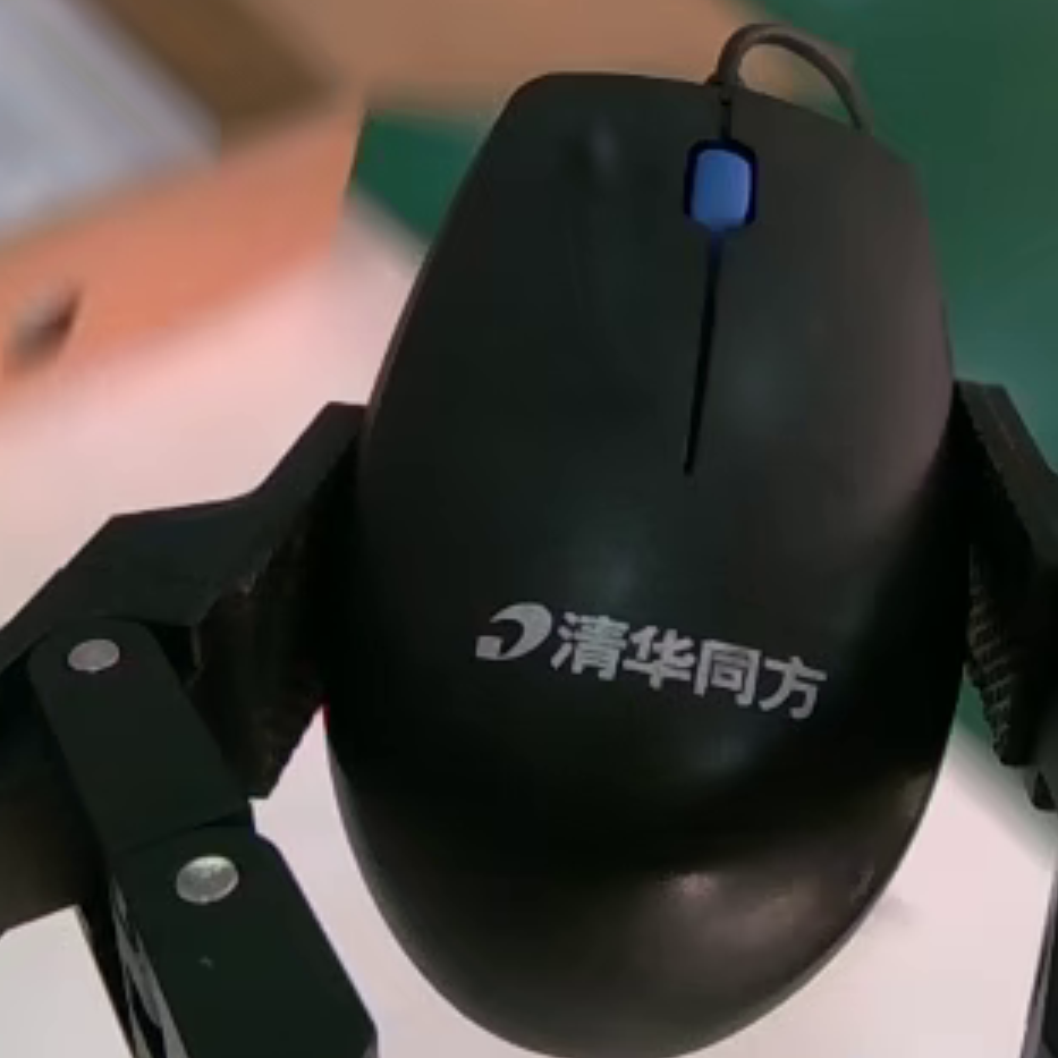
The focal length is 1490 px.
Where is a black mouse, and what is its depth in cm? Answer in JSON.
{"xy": [641, 678], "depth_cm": 12.1}
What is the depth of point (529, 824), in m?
0.121
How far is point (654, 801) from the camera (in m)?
0.119
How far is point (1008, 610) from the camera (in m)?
0.134
